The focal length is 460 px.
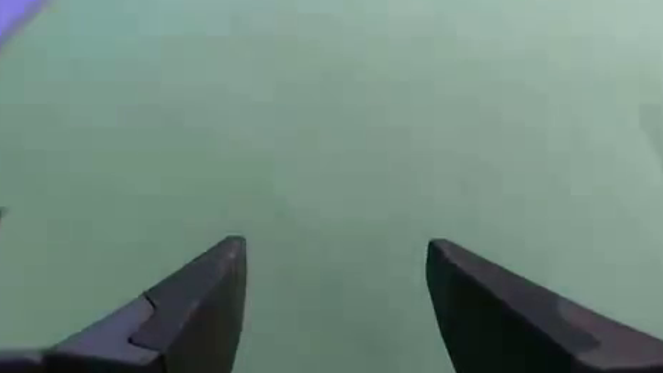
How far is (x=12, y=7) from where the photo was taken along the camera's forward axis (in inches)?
6.17

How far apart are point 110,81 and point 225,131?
1.76 inches

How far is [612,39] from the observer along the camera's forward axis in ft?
0.561

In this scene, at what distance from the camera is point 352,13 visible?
0.543ft

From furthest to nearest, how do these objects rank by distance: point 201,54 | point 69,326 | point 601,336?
point 201,54
point 69,326
point 601,336

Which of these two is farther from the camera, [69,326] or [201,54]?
[201,54]

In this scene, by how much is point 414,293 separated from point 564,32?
10.9 cm

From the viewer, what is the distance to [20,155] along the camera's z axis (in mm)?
146

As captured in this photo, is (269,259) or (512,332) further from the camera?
(269,259)

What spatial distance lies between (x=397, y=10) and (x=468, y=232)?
0.270 ft

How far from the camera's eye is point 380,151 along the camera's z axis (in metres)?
0.156

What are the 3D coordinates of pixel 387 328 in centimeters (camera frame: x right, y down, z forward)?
(1.7, 4.3, 14.2)

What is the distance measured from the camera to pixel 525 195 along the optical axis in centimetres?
15.7

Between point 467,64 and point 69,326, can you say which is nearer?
point 69,326

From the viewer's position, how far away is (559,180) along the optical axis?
15.9 cm

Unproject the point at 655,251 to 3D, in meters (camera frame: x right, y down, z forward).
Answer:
(0.104, 0.021, 0.156)

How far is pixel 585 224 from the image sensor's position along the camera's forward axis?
156 mm

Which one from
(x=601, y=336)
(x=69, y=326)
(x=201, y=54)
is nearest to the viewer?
(x=601, y=336)

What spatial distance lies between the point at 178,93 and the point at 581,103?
0.457ft

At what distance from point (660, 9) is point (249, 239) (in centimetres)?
17.0

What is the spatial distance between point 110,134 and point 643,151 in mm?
181

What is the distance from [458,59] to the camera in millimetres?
165

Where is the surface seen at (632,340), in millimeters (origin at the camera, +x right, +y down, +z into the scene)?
(40, 21, 64)
